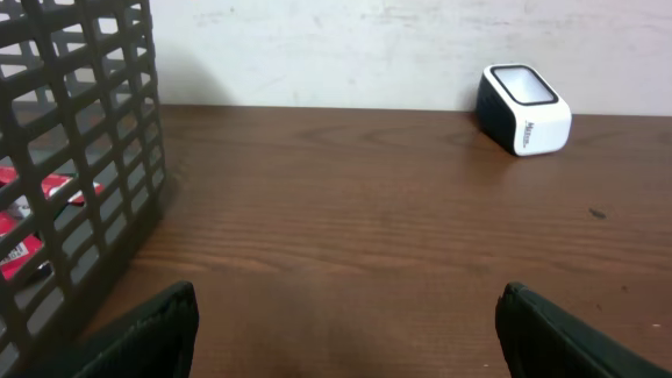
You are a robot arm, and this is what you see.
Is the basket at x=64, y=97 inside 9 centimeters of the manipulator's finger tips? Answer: no
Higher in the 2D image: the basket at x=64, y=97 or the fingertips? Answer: the basket at x=64, y=97
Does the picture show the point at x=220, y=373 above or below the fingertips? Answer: below
